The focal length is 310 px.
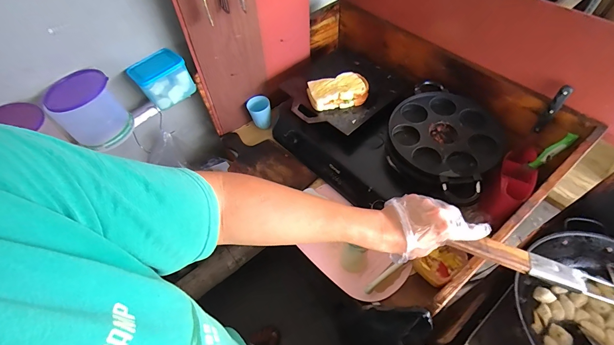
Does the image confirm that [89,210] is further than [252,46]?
No

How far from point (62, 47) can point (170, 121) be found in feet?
1.239

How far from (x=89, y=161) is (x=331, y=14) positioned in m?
1.038

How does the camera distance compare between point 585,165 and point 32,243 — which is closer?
point 32,243

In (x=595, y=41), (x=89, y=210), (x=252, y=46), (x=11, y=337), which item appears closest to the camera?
(x=11, y=337)

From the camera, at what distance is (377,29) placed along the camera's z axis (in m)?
1.018

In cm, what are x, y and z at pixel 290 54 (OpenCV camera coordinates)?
(-5.8, -40.3, 107.1)

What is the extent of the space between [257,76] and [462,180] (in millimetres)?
698

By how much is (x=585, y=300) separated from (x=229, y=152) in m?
0.953

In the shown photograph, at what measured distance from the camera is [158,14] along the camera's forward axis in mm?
852

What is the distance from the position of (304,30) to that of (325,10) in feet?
0.416

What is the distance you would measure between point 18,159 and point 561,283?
2.145ft

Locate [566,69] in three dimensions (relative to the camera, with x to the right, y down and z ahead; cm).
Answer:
(58.5, -23.2, 70.7)

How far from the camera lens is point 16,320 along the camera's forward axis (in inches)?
6.80

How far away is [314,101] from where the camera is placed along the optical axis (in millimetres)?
906

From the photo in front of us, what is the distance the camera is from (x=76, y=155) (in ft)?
0.837

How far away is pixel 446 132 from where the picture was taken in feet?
2.729

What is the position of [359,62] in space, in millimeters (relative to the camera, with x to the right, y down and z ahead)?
(177, -370, 1056)

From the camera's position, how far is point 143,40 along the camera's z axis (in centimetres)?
95.6

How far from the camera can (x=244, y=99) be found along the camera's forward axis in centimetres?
106.2

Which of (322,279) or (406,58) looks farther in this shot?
(322,279)

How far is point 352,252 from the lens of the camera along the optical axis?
27.99 inches

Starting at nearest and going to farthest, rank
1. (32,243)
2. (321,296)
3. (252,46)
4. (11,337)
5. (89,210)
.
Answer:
(11,337) → (32,243) → (89,210) → (252,46) → (321,296)
